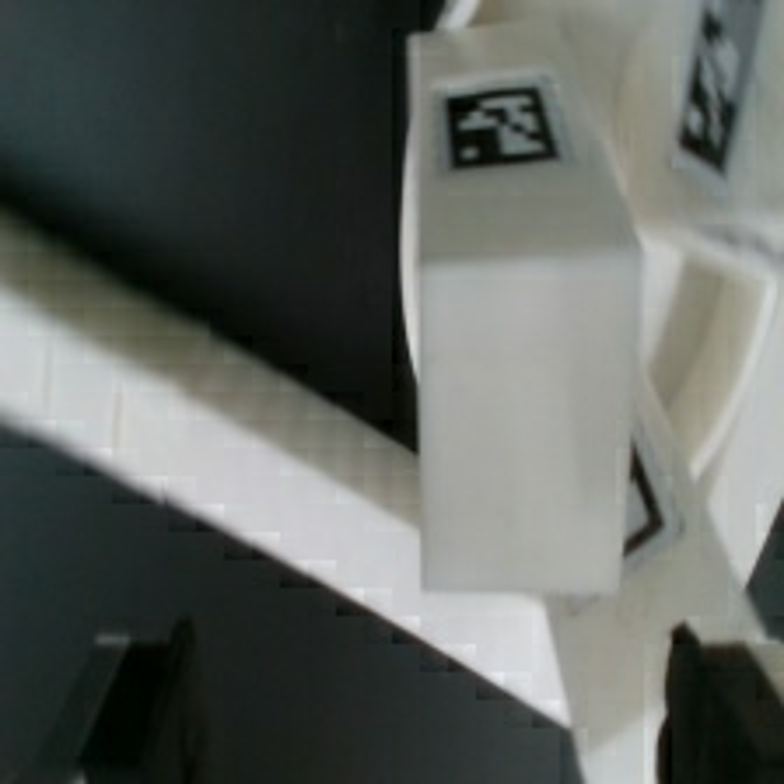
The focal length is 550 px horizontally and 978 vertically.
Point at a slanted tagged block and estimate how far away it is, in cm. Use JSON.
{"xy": [530, 253], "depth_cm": 8.6}
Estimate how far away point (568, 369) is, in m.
0.089
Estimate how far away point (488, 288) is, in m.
0.086
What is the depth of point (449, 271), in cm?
8.6
